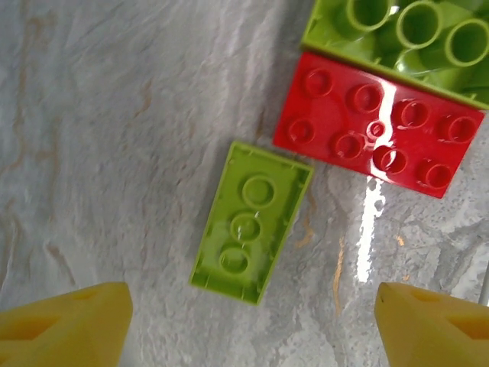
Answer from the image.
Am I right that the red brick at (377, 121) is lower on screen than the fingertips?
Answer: no
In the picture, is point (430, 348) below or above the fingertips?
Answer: below
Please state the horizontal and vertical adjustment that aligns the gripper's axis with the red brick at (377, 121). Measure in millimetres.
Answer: right by 41; up by 48
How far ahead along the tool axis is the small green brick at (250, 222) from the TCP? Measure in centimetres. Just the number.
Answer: 3.3
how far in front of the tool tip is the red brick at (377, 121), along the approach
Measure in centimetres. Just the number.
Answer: 2.9
